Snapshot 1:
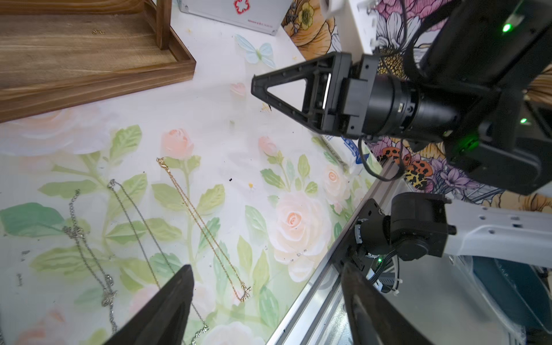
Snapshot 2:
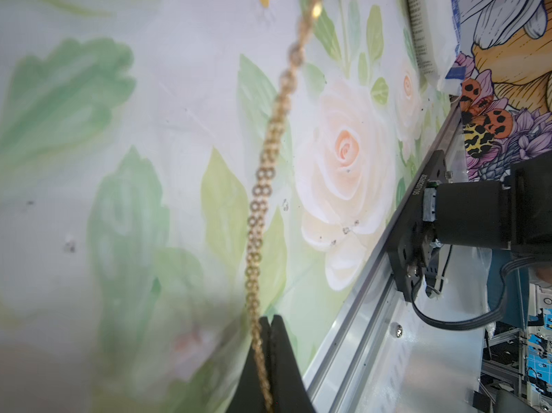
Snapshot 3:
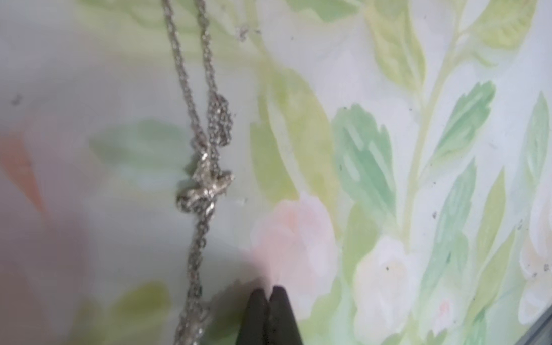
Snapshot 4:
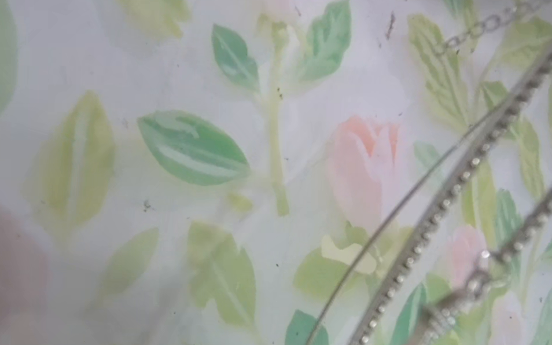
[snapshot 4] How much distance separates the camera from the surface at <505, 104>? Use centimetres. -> 21.0
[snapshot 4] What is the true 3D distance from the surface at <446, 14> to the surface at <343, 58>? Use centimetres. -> 6.7
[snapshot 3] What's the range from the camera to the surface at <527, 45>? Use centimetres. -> 15.2
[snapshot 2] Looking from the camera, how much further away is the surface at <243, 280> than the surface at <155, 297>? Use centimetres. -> 2.4
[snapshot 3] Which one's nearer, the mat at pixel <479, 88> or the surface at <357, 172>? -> surface at <357, 172>
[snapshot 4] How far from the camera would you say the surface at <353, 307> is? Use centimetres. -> 15.5
